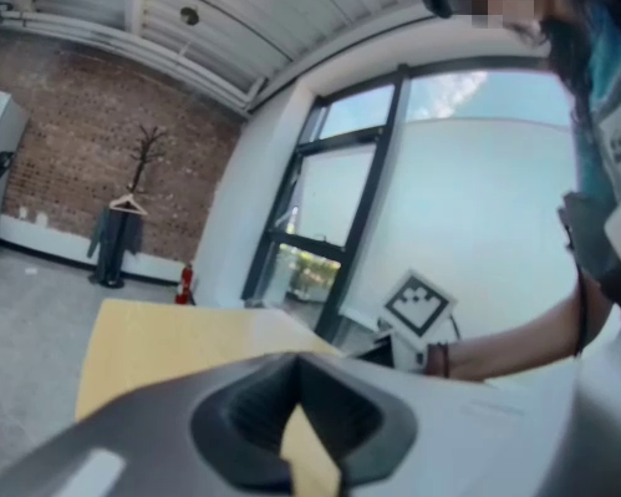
Query: Is pixel [172, 194] located more distant from the camera compared to pixel [354, 87]?
[A] No
[B] Yes
Result: B
Query: I'm trying to figure out if pixel [274, 253] or pixel [356, 260] is closer to the camera. Which?
[A] pixel [274, 253]
[B] pixel [356, 260]
Result: B
Query: Find the depth of pixel [265, 247].
[A] 1.09 m
[B] 1.70 m
[C] 2.64 m
Result: B
Query: I'd like the distance from the camera to pixel [136, 152].
[A] 0.83 m
[B] 2.96 m
[C] 1.57 m
Result: C
Query: Where along the depth axis is pixel [151, 238], counting from the camera?
[A] 1.89 m
[B] 0.75 m
[C] 1.19 m
Result: A
Query: Straight-line distance, pixel [151, 238] to pixel [356, 260]?
[A] 1.58 m
[B] 3.67 m
[C] 5.60 m
[D] 2.41 m
Result: D
